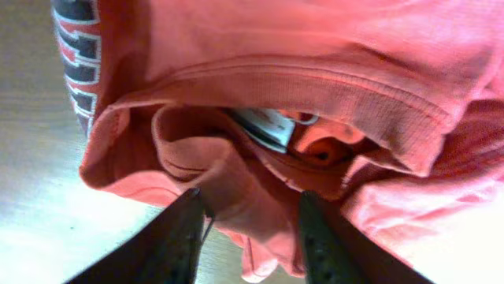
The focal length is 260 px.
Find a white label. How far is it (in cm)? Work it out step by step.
Position in the image: (266, 125)
Endpoints: (233, 109), (290, 138)
Size in pixels = √((290 − 233)² + (138 − 109)²) = 64 px
Actual size ≈ 3.0 cm
Depth = focal length × actual size / size in pixels = 260 × 3.0 / 64 = 12.2 cm
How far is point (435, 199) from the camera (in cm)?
9.9
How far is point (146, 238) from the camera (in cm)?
6.5
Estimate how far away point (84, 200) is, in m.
0.256
